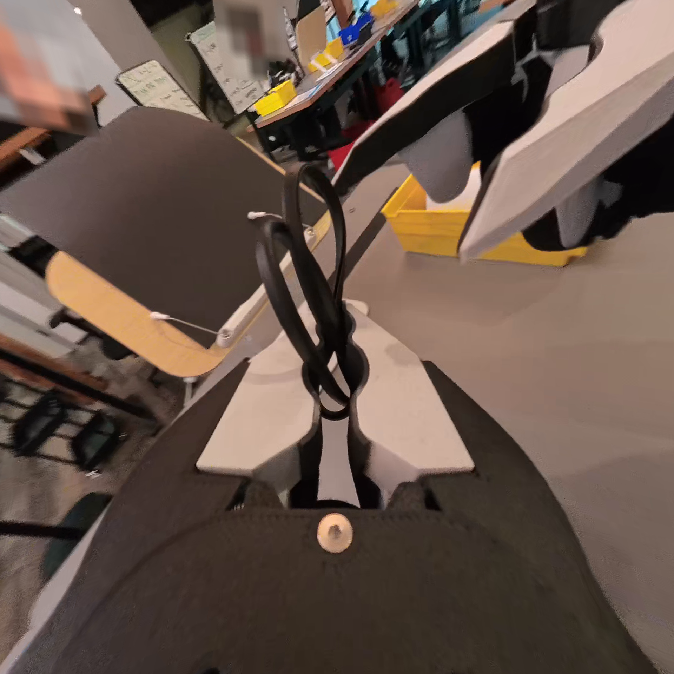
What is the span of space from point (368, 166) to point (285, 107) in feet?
8.444

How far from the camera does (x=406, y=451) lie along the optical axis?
67 mm

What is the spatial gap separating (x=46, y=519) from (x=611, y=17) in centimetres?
266.0

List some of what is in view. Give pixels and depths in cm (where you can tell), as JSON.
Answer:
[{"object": "looped black cord", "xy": [310, 277]}, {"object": "yellow bin", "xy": [430, 226], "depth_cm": 46.9}]

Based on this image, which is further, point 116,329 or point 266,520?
point 116,329

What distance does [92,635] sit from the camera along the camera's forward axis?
39 mm

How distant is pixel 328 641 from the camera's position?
0.126 ft

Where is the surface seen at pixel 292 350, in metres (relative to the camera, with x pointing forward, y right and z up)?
(0.101, -0.016, -0.005)

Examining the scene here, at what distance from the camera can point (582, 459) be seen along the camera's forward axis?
27.4 centimetres

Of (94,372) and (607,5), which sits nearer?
(607,5)

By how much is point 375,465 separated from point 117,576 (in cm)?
5.2

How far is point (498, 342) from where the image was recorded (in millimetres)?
379

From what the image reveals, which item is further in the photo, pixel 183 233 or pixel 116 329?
pixel 183 233

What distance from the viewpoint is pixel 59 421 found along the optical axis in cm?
149.5

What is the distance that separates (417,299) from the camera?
0.484 m

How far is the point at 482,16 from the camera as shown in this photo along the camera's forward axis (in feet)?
12.528

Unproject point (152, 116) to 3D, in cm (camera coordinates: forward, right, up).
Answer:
(46.7, -30.4, 36.5)

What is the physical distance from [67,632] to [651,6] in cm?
19.0
